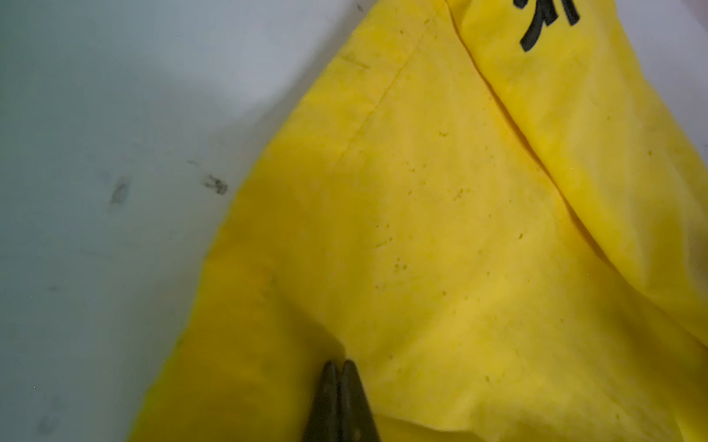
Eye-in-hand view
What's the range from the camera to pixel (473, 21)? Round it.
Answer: 0.12m
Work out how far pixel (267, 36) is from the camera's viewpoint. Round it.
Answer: 0.09m
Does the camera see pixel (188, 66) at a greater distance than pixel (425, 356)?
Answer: nope
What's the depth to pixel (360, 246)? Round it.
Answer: 0.10m
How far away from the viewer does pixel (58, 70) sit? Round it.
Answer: 0.07m
